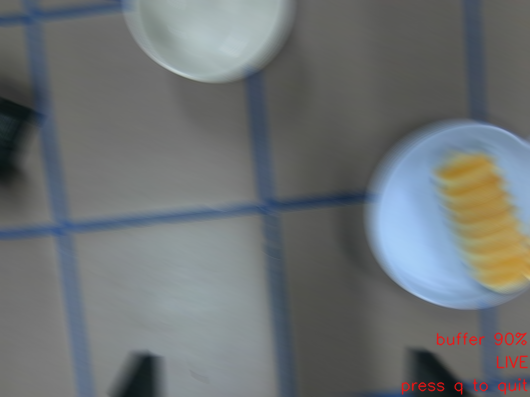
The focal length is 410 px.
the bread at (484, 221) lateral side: right
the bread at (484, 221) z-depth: 42.4 centimeters
